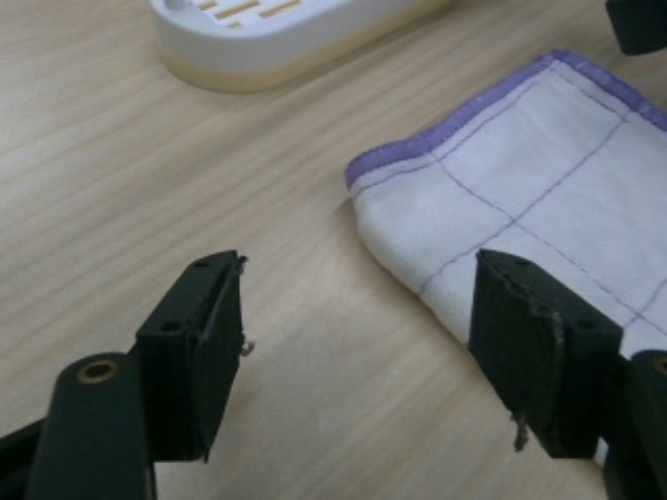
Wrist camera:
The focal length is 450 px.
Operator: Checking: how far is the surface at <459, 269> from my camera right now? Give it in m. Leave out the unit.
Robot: 0.137
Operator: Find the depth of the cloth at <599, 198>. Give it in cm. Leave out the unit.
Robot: 16.1
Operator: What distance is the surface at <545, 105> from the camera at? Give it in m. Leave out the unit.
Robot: 0.180
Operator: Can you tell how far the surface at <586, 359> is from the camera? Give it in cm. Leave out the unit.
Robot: 7.0
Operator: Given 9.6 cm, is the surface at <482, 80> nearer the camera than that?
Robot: No
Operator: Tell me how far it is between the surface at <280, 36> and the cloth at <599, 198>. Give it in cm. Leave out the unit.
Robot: 12.8
